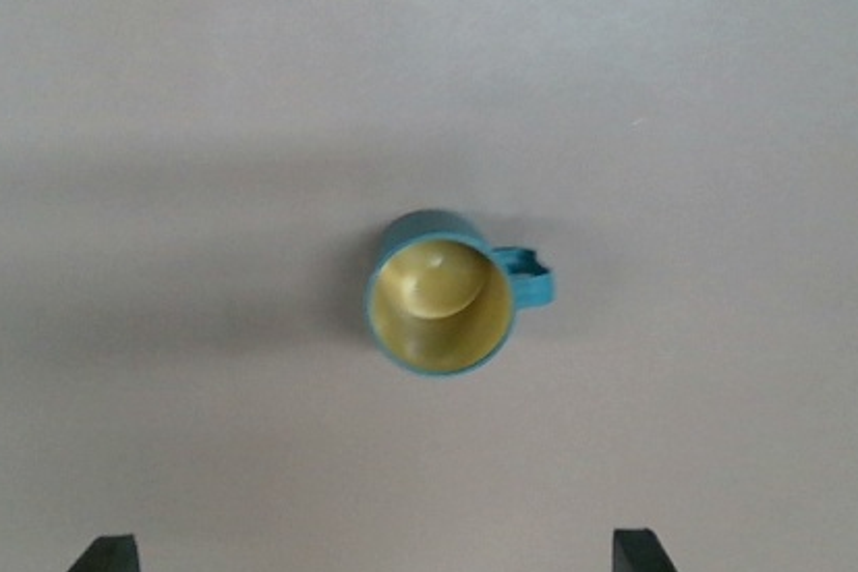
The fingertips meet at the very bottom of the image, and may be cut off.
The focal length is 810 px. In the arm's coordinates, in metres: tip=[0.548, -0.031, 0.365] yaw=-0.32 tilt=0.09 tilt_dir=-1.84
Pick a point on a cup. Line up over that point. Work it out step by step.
Cup: pixel (446, 293)
Spot straight below the gripper: (403, 250)
Offset right in the picture ≈ 0.026 m
Offset up in the picture ≈ -0.036 m
Picture right, in the arm's axes = (cos(yaw), sin(yaw)) = (cos(-0.32), sin(-0.32)) = (0.949, -0.315)
Picture up, in the arm's axes = (-sin(yaw), cos(yaw)) = (0.315, 0.949)
Move = offset right × picture right + offset up × picture up = 0.026 × (0.949, -0.315) + (-0.036) × (0.315, 0.949) = (0.013, -0.042) m
Target = tip + move = (0.548, -0.031) + (0.013, -0.042) = (0.561, -0.073) m
Length of the move = √(0.013² + (-0.042)²) = 0.044 m
Lined up to begin with (within 0.02 m)? 0.044 ≥ 0.02, so no
